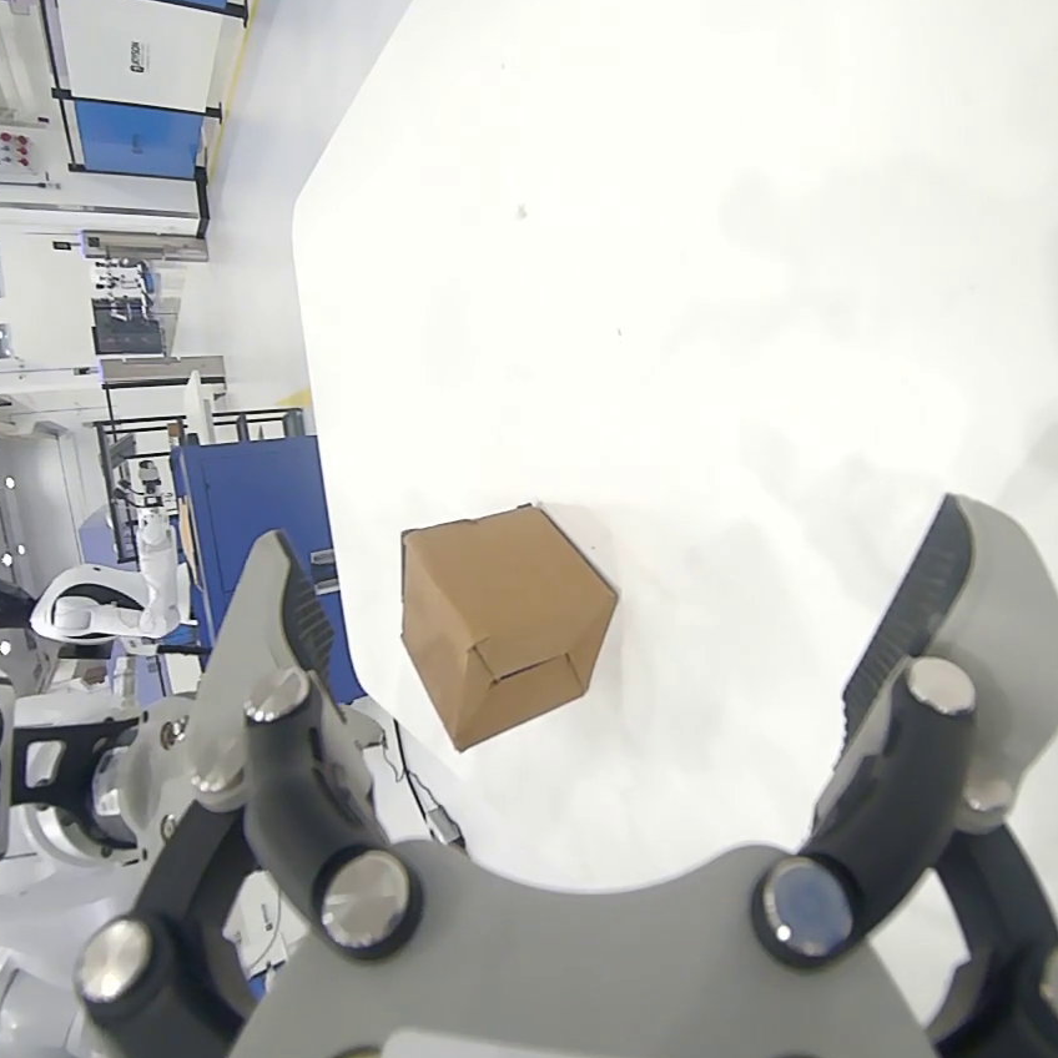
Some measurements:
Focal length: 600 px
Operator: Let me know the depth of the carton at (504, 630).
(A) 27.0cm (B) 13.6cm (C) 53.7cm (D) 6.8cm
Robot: A
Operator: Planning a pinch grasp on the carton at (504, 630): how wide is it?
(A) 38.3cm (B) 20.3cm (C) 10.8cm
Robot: C
